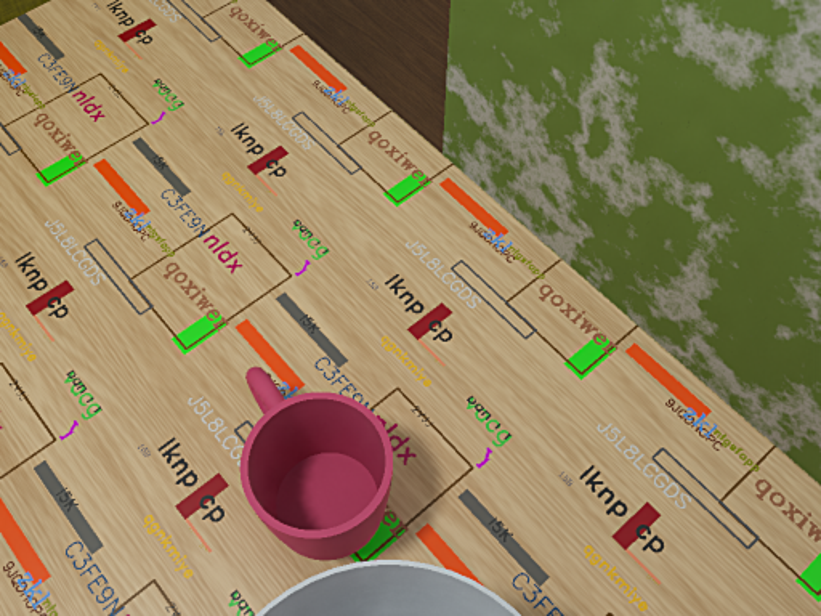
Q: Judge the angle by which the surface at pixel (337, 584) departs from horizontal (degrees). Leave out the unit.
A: 88
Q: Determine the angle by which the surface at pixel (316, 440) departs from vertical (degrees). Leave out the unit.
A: 6
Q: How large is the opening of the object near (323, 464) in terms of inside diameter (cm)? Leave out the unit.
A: 6.4
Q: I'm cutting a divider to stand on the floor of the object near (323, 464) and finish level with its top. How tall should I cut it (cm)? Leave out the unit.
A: 6.0
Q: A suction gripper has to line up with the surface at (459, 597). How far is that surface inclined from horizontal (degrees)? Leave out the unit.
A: 87
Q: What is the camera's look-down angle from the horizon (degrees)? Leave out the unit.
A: 60
